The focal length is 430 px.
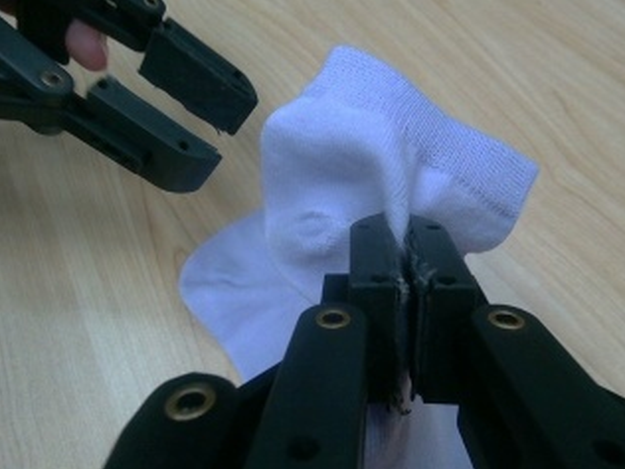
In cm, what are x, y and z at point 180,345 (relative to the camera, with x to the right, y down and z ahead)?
(-5.4, 4.6, 18.3)

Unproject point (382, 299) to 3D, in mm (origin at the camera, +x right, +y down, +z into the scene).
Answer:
(12, 11, 75)

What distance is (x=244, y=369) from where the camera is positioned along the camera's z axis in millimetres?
173

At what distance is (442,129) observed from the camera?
0.339 feet

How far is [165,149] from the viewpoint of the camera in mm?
146

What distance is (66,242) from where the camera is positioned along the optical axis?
21.1 cm

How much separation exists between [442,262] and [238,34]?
0.831ft

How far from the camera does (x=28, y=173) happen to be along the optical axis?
23.4cm

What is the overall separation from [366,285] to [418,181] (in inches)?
1.63

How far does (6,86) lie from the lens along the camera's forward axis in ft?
0.43

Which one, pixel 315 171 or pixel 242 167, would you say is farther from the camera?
pixel 242 167

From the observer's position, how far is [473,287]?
7.2 centimetres

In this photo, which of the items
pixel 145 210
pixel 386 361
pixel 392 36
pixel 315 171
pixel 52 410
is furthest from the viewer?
pixel 392 36

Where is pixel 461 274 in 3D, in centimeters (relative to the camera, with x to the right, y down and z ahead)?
(2.7, 0.7, 7.6)

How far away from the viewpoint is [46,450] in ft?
0.55

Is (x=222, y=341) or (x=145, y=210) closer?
(x=222, y=341)

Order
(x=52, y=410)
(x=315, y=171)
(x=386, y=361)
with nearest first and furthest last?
(x=386, y=361), (x=315, y=171), (x=52, y=410)

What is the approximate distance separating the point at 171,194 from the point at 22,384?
0.326ft

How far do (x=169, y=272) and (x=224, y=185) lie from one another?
0.05 meters

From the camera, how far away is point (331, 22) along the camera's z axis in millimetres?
283

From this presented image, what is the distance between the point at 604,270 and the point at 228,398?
0.19 m

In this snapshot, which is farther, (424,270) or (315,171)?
(315,171)

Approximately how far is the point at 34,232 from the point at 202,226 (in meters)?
0.08
